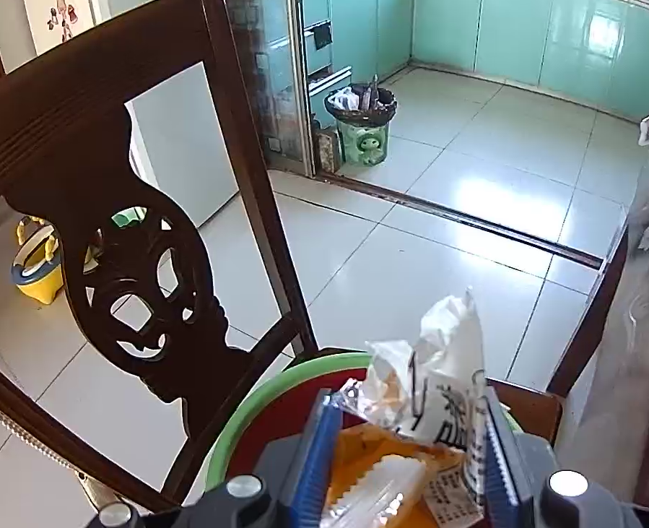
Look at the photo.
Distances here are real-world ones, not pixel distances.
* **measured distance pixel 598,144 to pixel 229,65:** 206.3 cm
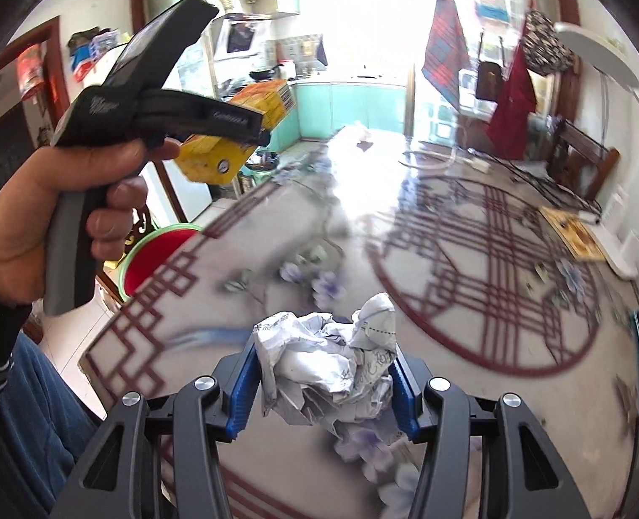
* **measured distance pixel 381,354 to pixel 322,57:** 350.7 cm
